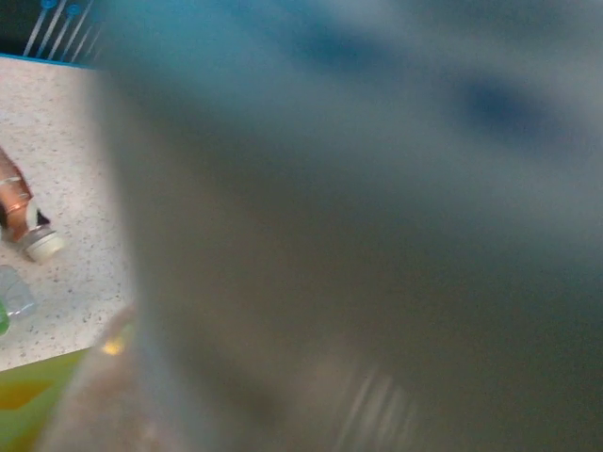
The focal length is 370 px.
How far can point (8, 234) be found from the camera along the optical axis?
0.374 metres

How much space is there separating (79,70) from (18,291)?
440 millimetres

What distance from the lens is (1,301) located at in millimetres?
291

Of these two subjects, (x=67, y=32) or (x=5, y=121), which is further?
(x=67, y=32)

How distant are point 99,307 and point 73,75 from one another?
0.400 metres

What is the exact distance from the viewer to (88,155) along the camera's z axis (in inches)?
20.22

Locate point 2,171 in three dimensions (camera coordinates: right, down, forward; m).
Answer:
(-0.293, -0.053, 0.355)

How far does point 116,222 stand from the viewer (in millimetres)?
485

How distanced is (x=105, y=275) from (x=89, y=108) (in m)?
0.292

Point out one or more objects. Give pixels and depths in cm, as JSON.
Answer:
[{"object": "brown bottle", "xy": [21, 213], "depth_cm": 36.2}]

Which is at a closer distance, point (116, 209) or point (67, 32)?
point (116, 209)

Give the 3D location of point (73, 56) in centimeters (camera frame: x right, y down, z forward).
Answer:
(-37.8, -28.0, 60.2)

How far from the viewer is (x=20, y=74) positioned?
19.84 inches

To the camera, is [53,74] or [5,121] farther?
[53,74]

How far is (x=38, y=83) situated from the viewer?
0.520m

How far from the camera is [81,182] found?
0.482m

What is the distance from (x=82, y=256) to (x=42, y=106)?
23.9cm

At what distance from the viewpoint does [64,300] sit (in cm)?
38.3
